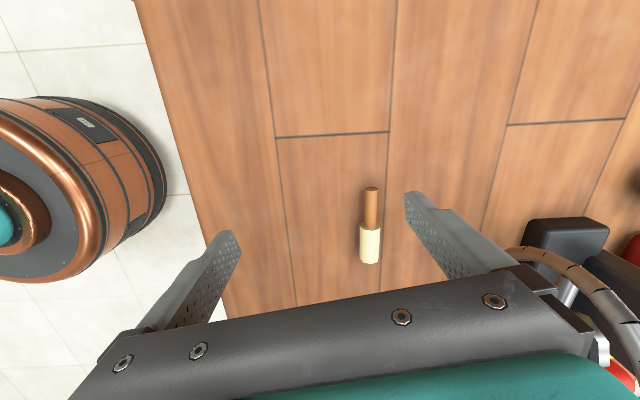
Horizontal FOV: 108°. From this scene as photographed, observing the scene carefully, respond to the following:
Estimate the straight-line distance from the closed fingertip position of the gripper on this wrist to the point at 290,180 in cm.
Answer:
14.4

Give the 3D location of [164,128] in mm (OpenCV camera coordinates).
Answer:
(-674, -310, 1010)

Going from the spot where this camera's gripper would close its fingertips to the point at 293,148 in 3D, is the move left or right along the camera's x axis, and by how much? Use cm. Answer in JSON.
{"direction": "left", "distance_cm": 3.0}

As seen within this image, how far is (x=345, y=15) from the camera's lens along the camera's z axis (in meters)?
0.221

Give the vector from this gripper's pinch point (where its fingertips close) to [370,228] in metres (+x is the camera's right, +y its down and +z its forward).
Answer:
(0.064, 0.019, 0.137)

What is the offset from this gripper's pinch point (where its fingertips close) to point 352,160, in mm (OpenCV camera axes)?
(40, -63, 124)

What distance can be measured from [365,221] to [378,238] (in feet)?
0.090

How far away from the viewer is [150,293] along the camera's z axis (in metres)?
1.382

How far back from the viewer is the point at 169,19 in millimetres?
222

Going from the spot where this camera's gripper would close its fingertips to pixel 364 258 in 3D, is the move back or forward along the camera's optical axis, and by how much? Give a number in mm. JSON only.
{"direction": "forward", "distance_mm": 152}

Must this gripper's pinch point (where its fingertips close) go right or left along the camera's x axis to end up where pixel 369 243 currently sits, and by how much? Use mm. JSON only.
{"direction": "right", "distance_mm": 63}

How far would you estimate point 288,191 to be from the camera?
0.291 meters

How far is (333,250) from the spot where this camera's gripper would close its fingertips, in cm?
18.4

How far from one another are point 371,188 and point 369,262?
3.89 inches

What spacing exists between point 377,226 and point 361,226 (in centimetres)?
2.0

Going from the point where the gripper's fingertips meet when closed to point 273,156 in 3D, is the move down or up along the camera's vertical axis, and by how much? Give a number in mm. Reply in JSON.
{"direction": "up", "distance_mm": 67}

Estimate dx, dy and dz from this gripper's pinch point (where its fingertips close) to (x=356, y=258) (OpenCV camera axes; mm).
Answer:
(53, 67, 180)

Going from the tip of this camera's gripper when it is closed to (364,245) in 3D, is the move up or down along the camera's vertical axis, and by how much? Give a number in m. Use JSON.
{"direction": "down", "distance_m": 0.042}

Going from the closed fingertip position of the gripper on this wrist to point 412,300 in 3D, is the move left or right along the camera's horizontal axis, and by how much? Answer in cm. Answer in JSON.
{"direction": "right", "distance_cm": 2.4}

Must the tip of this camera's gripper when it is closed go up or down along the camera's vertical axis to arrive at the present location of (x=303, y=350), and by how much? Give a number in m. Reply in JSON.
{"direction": "down", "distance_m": 0.017}
